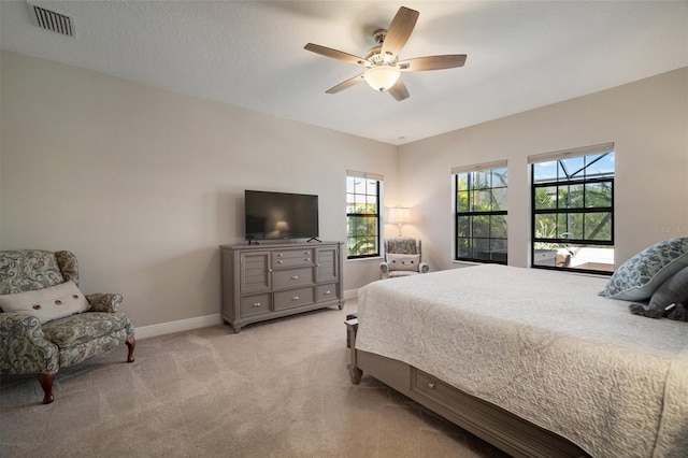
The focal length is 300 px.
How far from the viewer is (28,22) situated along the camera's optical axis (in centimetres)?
224

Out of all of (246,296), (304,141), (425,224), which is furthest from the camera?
(425,224)

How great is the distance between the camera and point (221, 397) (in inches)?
83.7

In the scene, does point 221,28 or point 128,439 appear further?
point 221,28

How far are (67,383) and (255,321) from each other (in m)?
1.67

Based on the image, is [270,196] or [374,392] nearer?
[374,392]

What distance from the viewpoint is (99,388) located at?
87.8 inches

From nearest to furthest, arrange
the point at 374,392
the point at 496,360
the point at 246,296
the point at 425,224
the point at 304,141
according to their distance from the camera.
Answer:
1. the point at 496,360
2. the point at 374,392
3. the point at 246,296
4. the point at 304,141
5. the point at 425,224

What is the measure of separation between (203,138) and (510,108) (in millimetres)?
3847

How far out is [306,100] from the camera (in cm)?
360

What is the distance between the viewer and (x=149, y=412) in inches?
77.2

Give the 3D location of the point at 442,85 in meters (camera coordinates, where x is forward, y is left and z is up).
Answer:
(3.18, -1.04, 1.52)

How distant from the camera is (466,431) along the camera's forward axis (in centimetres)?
178

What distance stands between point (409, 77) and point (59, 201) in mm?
3556

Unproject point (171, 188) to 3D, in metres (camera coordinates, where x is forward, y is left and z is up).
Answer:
(3.38, 1.95, 0.45)

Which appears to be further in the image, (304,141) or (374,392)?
(304,141)

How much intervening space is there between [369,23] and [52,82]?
9.68ft

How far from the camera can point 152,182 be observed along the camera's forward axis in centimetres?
327

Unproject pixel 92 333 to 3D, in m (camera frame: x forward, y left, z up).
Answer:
(2.29, 1.91, -0.80)

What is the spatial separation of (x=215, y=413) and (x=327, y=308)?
2.48 meters

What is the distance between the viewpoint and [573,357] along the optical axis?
120cm

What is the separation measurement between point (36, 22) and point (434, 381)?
3.75 meters

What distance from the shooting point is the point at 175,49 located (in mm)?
2572
